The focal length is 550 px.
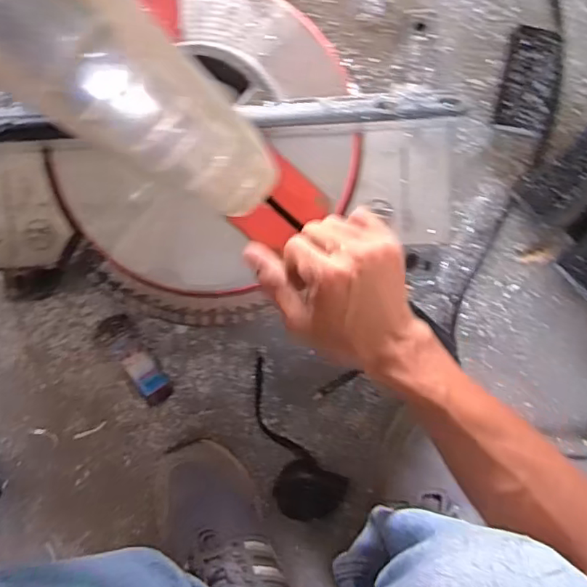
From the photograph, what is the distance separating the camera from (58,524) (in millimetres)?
611

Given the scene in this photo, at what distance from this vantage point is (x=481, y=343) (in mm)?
579

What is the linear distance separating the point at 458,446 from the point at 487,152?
30.0cm

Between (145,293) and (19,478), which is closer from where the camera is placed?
(145,293)

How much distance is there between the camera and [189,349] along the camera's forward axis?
0.582 meters

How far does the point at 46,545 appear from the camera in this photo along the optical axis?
2.002 ft

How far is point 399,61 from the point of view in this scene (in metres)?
0.525

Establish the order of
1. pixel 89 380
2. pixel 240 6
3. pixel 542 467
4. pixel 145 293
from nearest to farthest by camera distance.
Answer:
pixel 542 467 → pixel 240 6 → pixel 145 293 → pixel 89 380

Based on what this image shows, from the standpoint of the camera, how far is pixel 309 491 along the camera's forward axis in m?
0.585

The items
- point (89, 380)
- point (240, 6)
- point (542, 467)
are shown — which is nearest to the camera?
point (542, 467)

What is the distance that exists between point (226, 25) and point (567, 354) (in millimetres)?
469

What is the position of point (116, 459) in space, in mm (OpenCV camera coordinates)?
(-194, 182, 602)

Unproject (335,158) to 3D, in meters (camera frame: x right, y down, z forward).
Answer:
(0.037, -0.119, 0.484)

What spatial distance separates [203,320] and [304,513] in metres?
0.245

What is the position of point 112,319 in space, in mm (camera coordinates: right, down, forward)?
(-187, 27, 565)

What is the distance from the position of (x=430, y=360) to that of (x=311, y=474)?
0.802 feet

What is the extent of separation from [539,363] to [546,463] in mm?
215

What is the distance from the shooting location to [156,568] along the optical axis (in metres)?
0.498

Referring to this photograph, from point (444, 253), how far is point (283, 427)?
0.253 metres

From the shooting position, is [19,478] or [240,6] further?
[19,478]

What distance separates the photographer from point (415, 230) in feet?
1.619

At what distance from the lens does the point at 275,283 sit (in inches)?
15.63

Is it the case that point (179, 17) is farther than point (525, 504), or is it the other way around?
point (179, 17)
